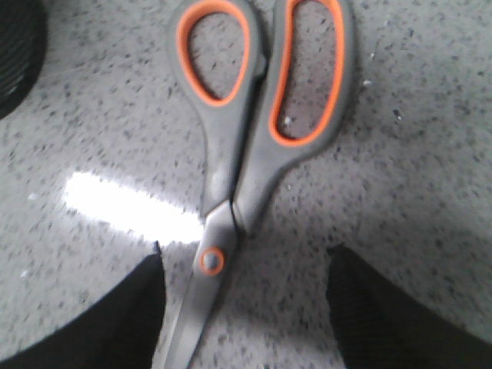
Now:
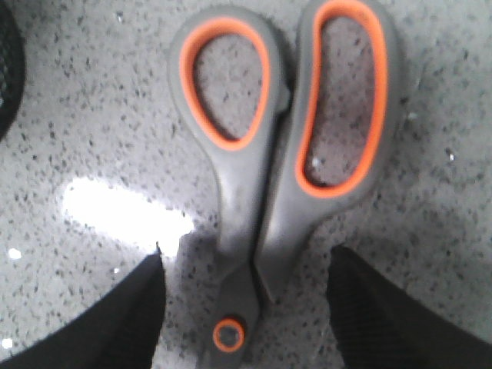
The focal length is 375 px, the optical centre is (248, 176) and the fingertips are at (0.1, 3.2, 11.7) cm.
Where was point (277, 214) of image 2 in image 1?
[253, 160]
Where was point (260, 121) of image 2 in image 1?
[240, 82]
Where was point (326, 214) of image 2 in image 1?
[293, 160]
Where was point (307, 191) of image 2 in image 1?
[277, 140]
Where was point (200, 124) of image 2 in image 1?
[191, 84]
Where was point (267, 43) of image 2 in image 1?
[248, 19]
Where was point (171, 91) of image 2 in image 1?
[169, 58]
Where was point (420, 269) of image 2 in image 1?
[371, 209]
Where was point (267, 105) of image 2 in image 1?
[246, 70]
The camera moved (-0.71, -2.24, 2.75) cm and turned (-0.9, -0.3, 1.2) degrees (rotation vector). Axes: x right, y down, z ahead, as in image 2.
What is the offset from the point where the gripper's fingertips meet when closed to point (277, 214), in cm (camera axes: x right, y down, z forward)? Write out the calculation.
Same point in image 1: (253, 160)
Lens distortion: small
Corrected for the turn = (253, 160) rotated by (0.9, 0.3, -1.2) degrees = (255, 154)
Disparity in y = 154 - 214 = -60 px
Pixels from centre = 154 - 176 = -22 px
Depth = (focal length * move down - pixels from centre * move ahead) / disparity = (375 * (-2.24) - (-22) * 2.75) / (-60) = (-840 - (-60.5)) / (-60) = -779.5 / (-60) = 13.0 cm
Right of the camera = (x - centre x) * depth / focal length = (277 - 248) * 13.0 / 375 = 1.0 cm
Down from the camera = (y - centre y) * depth / focal length = (214 - 176) * 13.0 / 375 = 1.3 cm
From the fingertips = (right, down, depth) - fingertips = (1.0, 1.3, 13.0) - (0.1, 3.2, 11.7) = (0.9, -1.9, 1.3) cm
Would closing now pinch that exact spot? no
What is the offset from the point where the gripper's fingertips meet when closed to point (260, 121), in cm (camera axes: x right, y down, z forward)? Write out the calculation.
Same point in image 1: (240, 82)
Lens distortion: small
Corrected for the turn = (240, 82) rotated by (0.9, 0.3, -1.2) degrees = (240, 76)
Disparity in y = 76 - 121 = -45 px
Pixels from centre = 76 - 176 = -100 px
Depth = (focal length * move down - pixels from centre * move ahead) / disparity = (375 * (-2.24) - (-100) * 2.75) / (-45) = (-840 - (-275)) / (-45) = -565 / (-45) = 12.6 cm
Right of the camera = (x - centre x) * depth / focal length = (260 - 248) * 12.6 / 375 = 0.4 cm
Down from the camera = (y - centre y) * depth / focal length = (121 - 176) * 12.6 / 375 = -1.8 cm
From the fingertips = (right, down, depth) - fingertips = (0.4, -1.8, 12.6) - (0.1, 3.2, 11.7) = (0.3, -5.0, 0.9) cm
Would closing now pinch that exact spot? no
